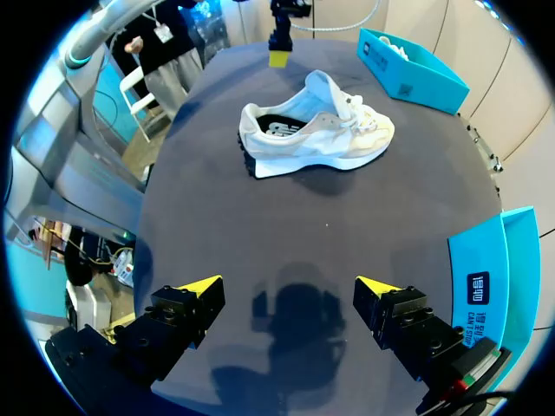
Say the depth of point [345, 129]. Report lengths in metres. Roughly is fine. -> 0.24 metres
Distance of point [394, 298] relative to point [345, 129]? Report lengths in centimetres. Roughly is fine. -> 24 centimetres
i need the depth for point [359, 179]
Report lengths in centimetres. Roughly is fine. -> 31 centimetres
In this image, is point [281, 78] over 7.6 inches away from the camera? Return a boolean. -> true
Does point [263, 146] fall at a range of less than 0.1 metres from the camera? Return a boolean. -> false
